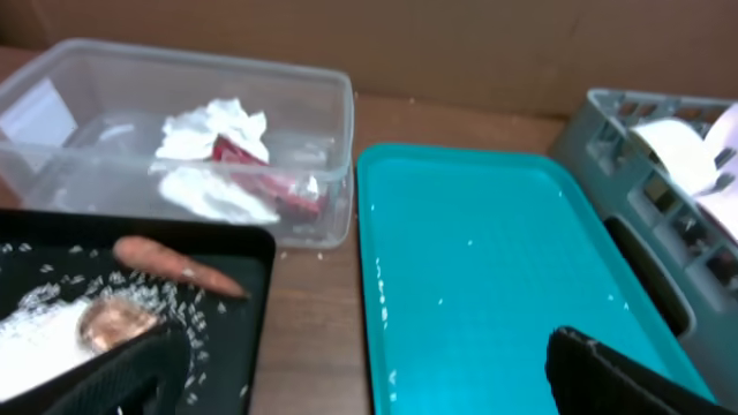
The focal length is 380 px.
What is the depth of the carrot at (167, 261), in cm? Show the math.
Real size ≈ 11.2 cm
Edge pixels: (115, 245), (237, 283)
Size in the image = √((237 - 115)² + (283 - 245)²) = 128 px
Depth = focal length · real size / size in the image = 380 · 11.2 / 128 = 33.2 cm
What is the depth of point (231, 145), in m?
0.396
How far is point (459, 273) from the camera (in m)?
0.393
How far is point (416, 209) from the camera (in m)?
0.448
